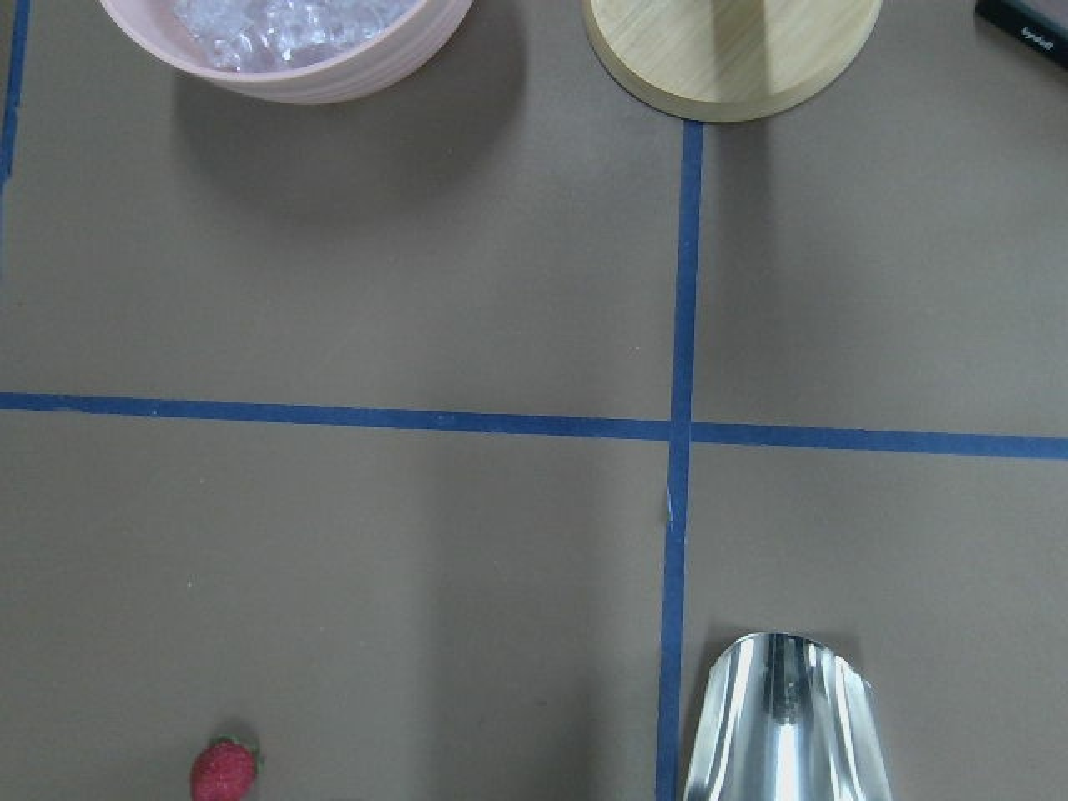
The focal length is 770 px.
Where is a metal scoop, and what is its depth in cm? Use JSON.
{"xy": [788, 733], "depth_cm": 35.2}
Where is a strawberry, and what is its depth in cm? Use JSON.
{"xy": [224, 771], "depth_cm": 38.8}
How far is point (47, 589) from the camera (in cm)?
43.0
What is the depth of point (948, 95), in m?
0.376
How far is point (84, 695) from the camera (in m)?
0.423
